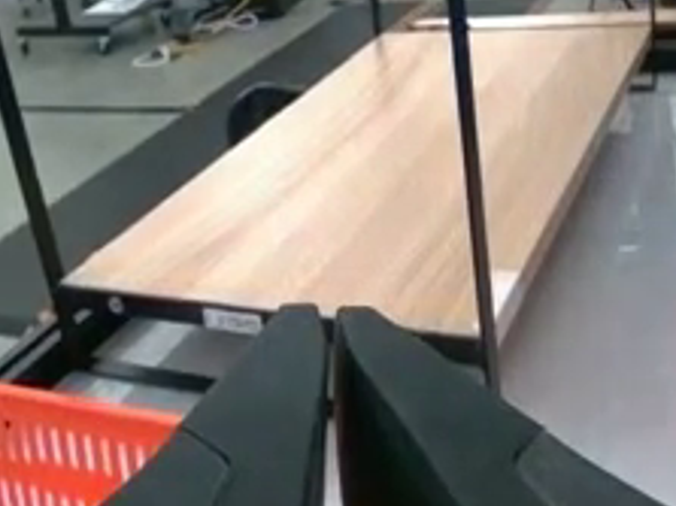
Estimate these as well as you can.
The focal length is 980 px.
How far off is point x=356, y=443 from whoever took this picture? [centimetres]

Somewhere near 9.0 centimetres.

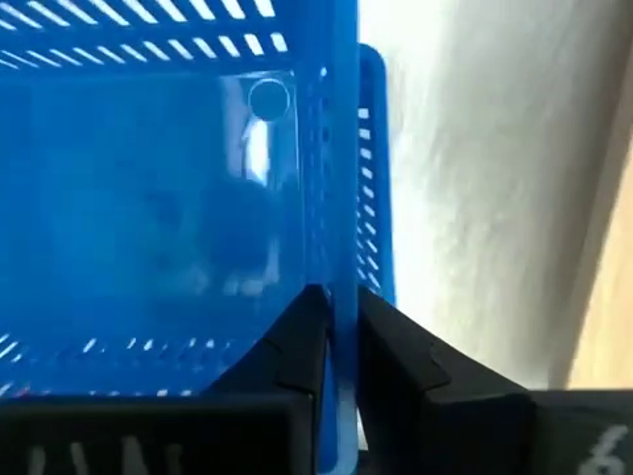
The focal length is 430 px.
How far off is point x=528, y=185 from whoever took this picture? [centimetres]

Somewhere near 20.1 centimetres.

